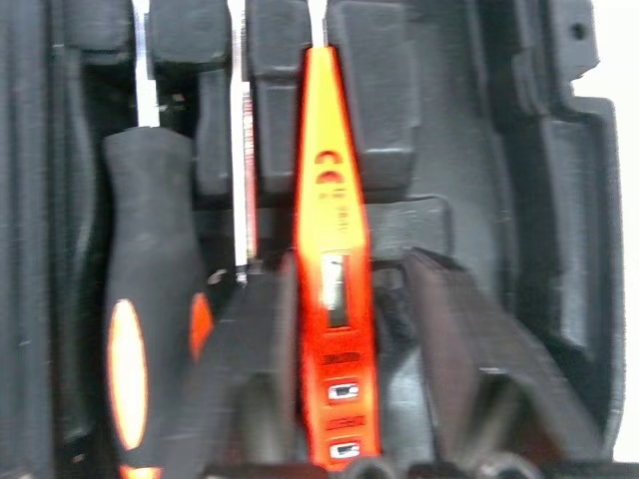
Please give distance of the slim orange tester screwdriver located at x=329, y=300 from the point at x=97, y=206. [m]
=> Around 0.058 meters
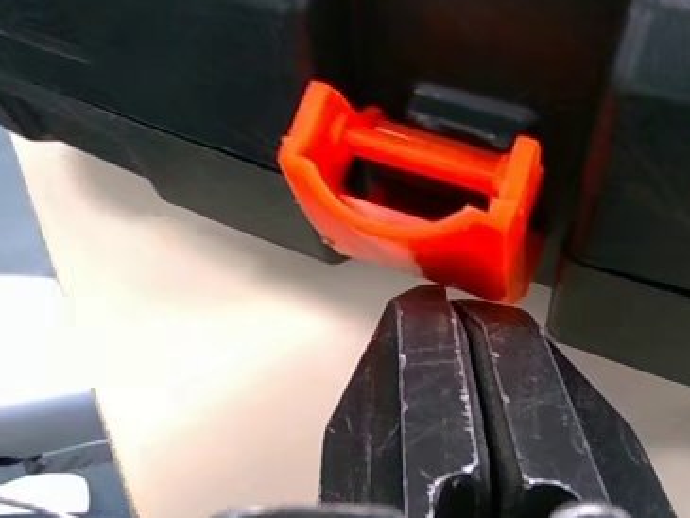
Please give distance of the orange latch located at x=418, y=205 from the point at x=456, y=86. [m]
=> Around 0.014 meters
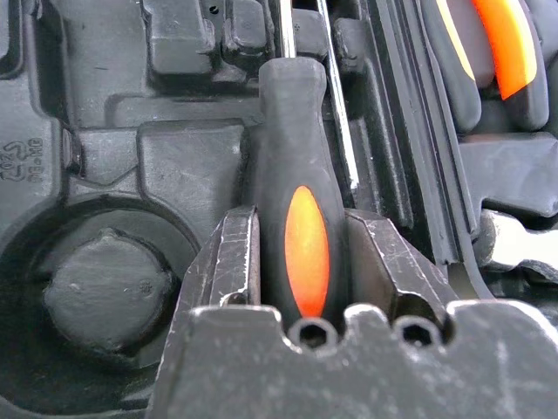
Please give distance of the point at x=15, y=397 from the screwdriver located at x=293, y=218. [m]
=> Around 0.080 meters
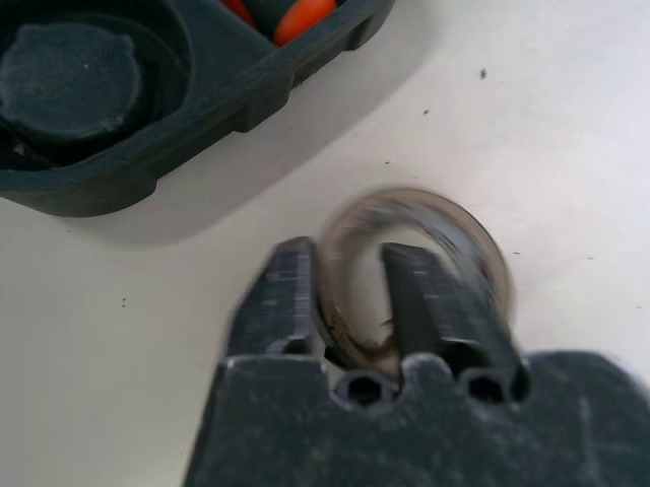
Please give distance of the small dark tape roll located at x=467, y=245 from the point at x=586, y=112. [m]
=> Around 0.071 meters
